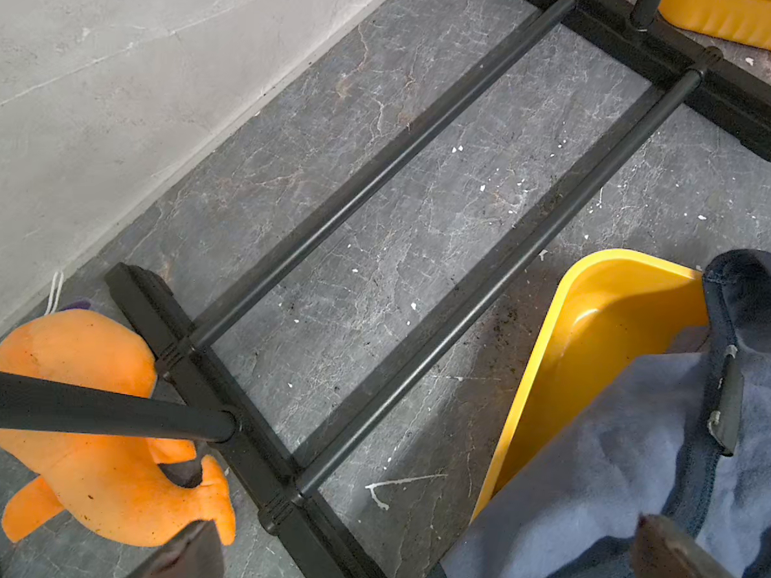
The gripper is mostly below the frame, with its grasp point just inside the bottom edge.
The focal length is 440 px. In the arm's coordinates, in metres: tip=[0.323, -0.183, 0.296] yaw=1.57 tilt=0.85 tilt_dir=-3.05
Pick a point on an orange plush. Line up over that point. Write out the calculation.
Orange plush: at (99, 479)
Spot straight below the gripper: (461, 502)
Offset right in the picture ≈ -0.272 m
Offset up in the picture ≈ 0.017 m
Picture right, in the arm's axes = (cos(yaw), sin(yaw)) = (cos(1.57), sin(1.57)) = (0.001, 1.000)
Picture up, in the arm's axes = (-sin(yaw), cos(yaw)) = (-1.000, 0.001)
Move = offset right × picture right + offset up × picture up = -0.272 × (0.001, 1.000) + 0.017 × (-1.000, 0.001) = (-0.017, -0.272) m
Goal = tip + move = (0.323, -0.183) + (-0.017, -0.272) = (0.306, -0.455) m
Distance to move = √((-0.017)² + (-0.272)²) = 0.273 m
Lined up before moving (within 0.02 m)? 0.273 ≥ 0.02, so no
